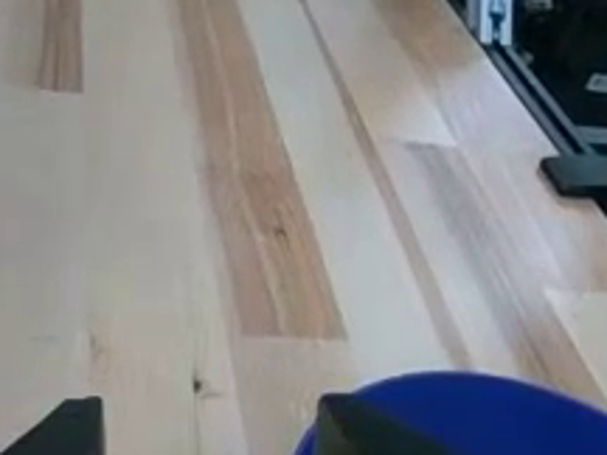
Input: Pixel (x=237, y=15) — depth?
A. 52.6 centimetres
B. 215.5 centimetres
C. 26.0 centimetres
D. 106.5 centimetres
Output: A
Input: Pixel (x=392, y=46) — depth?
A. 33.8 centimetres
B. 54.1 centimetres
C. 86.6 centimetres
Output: B
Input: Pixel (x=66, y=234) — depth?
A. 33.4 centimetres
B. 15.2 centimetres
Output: A
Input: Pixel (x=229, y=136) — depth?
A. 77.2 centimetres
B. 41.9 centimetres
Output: B
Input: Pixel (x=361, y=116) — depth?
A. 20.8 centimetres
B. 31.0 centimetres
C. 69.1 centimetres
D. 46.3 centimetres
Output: D
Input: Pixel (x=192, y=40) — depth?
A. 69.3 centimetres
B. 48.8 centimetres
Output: B
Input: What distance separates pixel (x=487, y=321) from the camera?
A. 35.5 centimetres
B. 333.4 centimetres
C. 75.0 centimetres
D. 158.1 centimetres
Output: A
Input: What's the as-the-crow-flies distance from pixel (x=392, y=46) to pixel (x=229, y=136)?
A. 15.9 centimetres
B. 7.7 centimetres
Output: A
